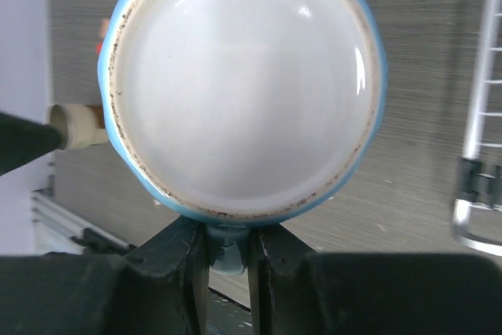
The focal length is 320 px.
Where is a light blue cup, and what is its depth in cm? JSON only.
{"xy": [242, 70], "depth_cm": 8.1}
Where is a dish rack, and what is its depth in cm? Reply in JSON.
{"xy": [485, 180], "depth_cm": 21.8}
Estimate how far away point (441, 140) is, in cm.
29.5
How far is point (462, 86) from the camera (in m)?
0.281
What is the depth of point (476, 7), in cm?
26.7
